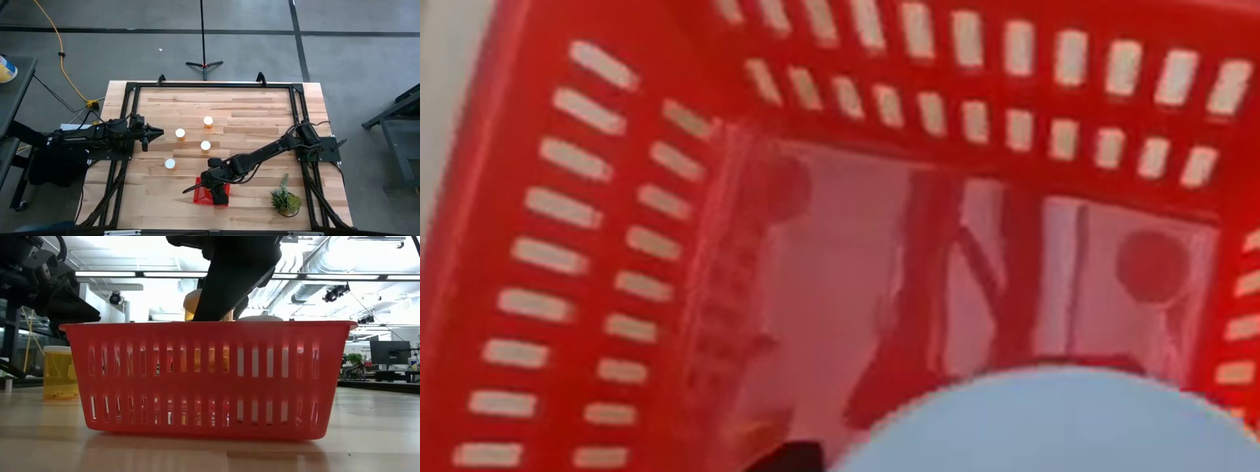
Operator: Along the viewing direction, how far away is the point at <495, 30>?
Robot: around 0.137 m
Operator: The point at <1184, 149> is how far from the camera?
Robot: around 0.151 m
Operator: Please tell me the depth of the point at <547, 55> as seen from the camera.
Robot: around 0.141 m
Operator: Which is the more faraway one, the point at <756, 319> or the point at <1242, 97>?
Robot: the point at <756, 319>
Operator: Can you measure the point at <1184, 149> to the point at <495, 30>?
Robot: around 0.096 m
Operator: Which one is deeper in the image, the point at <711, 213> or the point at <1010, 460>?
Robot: the point at <711, 213>
